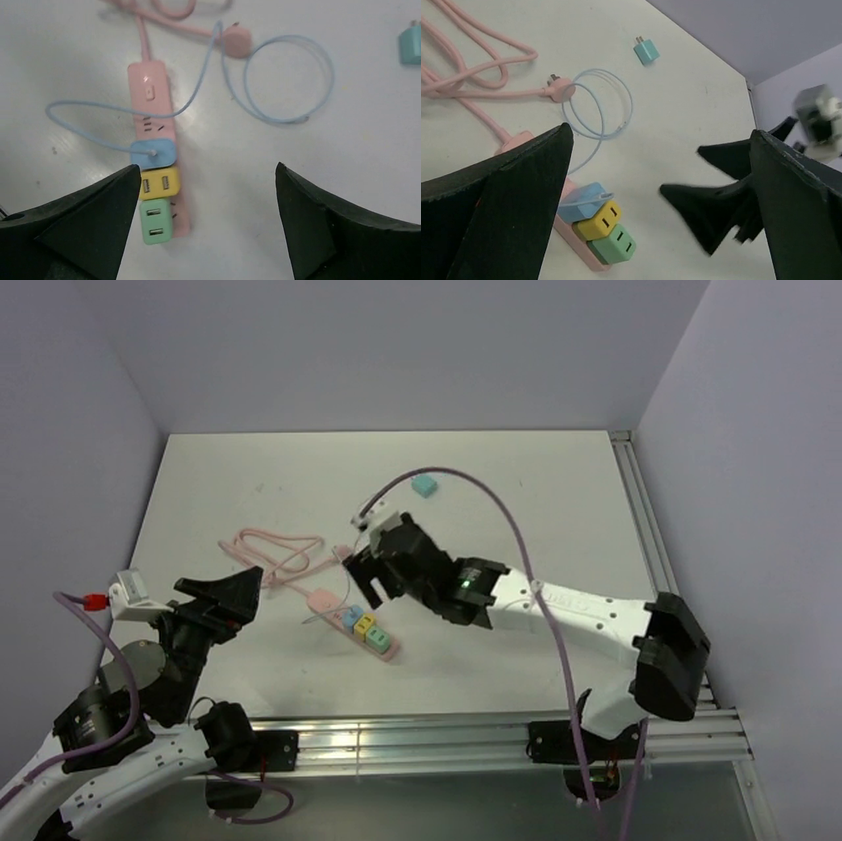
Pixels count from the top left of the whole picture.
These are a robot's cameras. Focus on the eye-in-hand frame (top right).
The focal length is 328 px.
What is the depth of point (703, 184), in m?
0.672
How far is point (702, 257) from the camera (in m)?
0.581
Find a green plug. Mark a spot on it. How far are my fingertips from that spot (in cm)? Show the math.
Where the fingertips would meet: pixel (660, 135), depth: about 14.9 cm
Green plug: pixel (613, 244), depth: about 37.4 cm
Forward = object depth - fingertip depth = 37.4 - 14.9 = 22.5 cm
Right of the fingertips: about -6.3 cm
Down from the fingertips: about 15.3 cm
Distance = sqrt(forward^2 + right^2 + down^2) = sqrt(22.5^2 + (-6.3)^2 + 15.3^2) = 27.9 cm
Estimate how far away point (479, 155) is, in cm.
37.3
